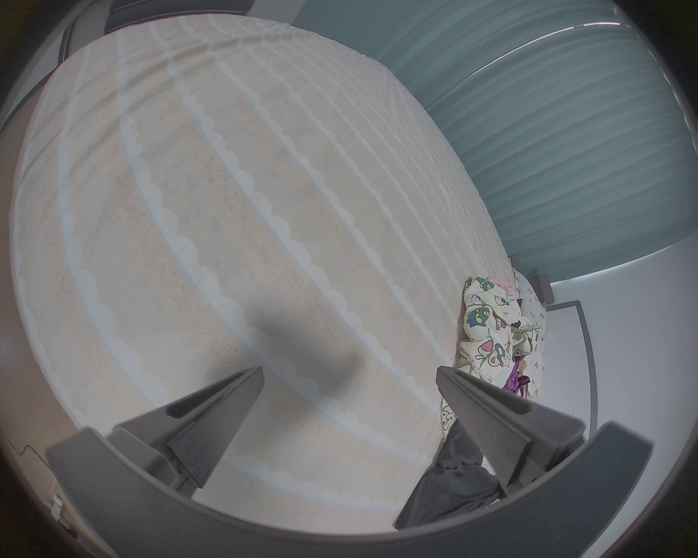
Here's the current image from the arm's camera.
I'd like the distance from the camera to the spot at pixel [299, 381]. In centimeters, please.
13.7 cm
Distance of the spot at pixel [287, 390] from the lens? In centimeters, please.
12.9 cm
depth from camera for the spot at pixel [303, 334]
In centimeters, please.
14.9 cm
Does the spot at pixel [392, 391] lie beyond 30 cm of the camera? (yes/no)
No
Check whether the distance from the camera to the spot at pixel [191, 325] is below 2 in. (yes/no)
No
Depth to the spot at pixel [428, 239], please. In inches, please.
12.5 in
